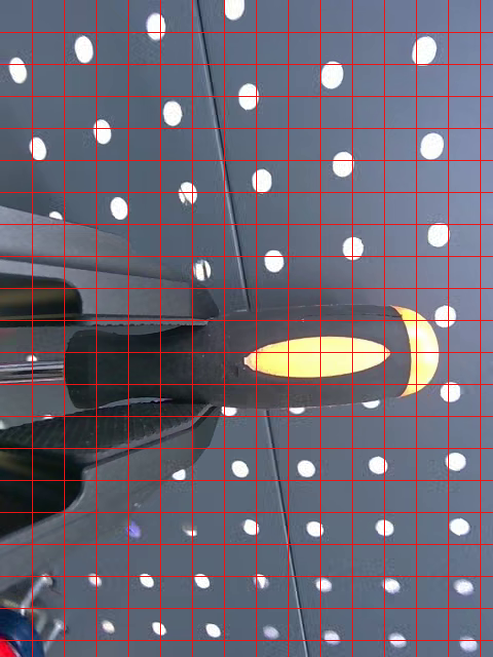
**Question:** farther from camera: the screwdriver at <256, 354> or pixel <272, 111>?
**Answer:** pixel <272, 111>

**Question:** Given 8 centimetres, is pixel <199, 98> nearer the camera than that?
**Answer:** No

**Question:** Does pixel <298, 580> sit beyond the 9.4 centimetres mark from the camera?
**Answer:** Yes

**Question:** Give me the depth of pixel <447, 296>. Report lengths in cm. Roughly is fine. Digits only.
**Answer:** 13

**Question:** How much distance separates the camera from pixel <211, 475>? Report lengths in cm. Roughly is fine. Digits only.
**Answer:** 15

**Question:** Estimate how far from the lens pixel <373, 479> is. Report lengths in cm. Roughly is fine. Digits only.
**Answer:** 15

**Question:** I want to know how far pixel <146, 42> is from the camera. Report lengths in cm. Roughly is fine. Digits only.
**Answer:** 12

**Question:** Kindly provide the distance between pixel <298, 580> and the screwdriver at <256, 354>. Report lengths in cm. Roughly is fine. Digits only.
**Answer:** 12

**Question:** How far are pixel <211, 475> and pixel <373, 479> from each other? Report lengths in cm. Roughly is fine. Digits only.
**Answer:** 6

